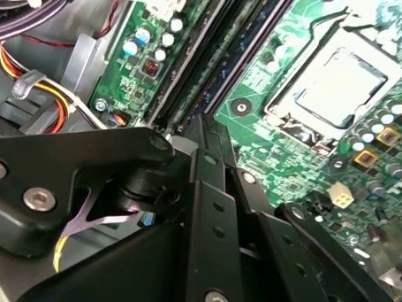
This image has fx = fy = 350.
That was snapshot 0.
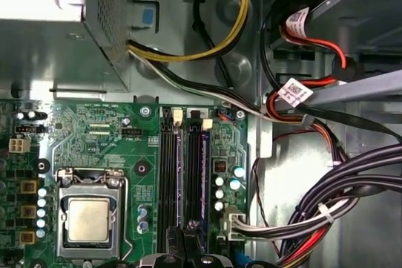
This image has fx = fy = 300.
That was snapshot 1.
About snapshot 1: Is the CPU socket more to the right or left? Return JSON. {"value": "left"}
